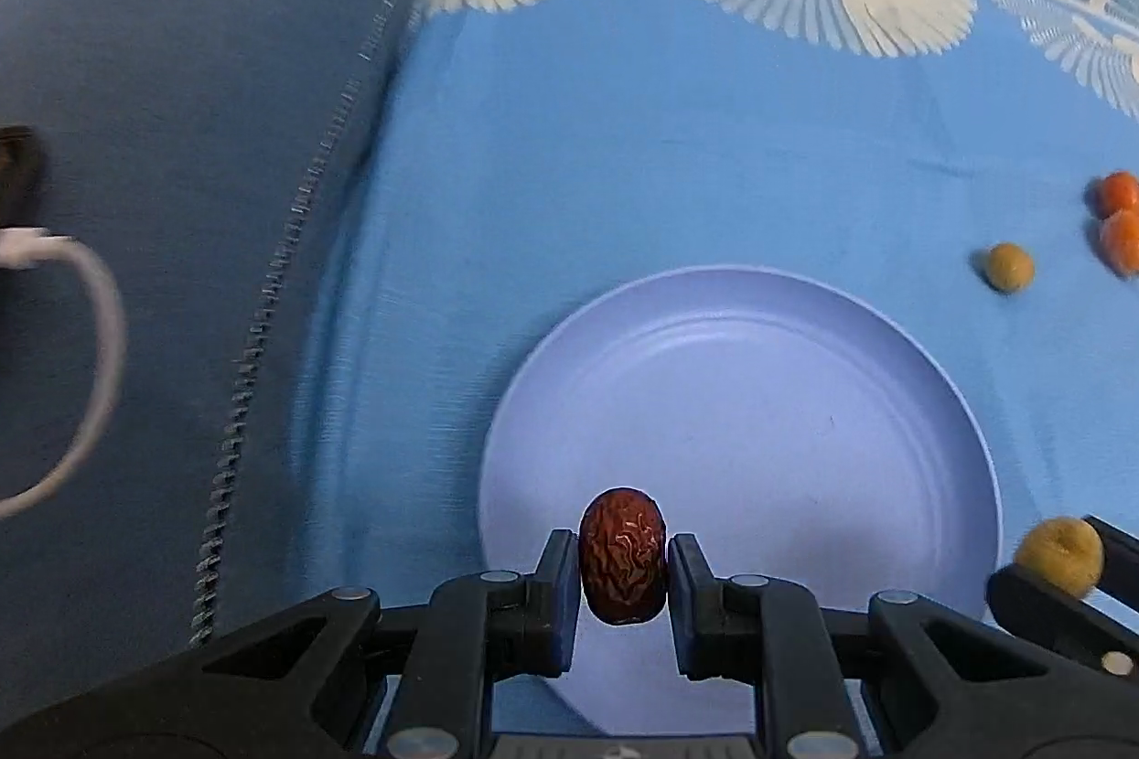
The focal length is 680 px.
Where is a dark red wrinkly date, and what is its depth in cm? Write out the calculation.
Pixel: (624, 529)
Edge pixels: (620, 488), (624, 624)
Size in pixels = √((624 - 620)² + (624 - 488)²) = 136 px
Actual size ≈ 2.9 cm
Distance from the camera = focal length · actual size / size in pixels = 680 · 2.9 / 136 = 14.5 cm
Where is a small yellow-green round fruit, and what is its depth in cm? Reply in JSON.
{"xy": [1060, 550], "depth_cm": 14.6}
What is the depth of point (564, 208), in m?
0.325
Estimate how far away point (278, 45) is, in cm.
23.3
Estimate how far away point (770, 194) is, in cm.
34.1
